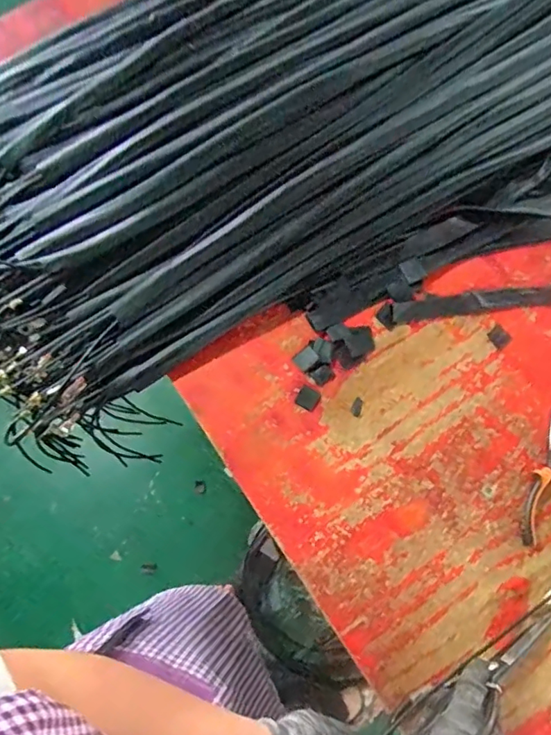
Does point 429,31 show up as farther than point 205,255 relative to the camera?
Yes

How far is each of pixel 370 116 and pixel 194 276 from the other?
0.312 m

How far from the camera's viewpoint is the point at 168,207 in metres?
0.658

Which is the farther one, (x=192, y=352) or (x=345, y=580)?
(x=192, y=352)

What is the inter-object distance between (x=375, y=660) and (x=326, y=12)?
0.855 meters

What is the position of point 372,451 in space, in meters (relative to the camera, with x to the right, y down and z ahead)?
(0.113, 0.098, 0.615)

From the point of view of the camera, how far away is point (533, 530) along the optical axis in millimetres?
578

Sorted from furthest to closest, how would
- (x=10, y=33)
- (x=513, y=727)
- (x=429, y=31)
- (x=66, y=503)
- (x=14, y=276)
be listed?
1. (x=66, y=503)
2. (x=10, y=33)
3. (x=429, y=31)
4. (x=14, y=276)
5. (x=513, y=727)

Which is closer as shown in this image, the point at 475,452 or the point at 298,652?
the point at 475,452

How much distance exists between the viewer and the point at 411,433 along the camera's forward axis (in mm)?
620

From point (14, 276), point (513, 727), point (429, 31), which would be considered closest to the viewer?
point (513, 727)

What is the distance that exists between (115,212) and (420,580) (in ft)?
1.786

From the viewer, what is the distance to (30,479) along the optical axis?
4.675 ft

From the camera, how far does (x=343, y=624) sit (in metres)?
0.558

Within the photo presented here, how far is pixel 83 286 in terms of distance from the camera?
63.5cm

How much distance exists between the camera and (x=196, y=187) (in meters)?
0.674

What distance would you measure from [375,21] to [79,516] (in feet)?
4.089

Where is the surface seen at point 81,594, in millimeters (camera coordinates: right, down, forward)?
(-482, 568, 1347)

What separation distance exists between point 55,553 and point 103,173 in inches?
41.70

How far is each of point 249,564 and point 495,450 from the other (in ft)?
2.785

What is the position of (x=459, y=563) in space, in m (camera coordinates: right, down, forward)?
(0.204, 0.218, 0.574)

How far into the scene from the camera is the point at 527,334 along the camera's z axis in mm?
655

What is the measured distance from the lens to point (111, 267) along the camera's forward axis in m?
0.638
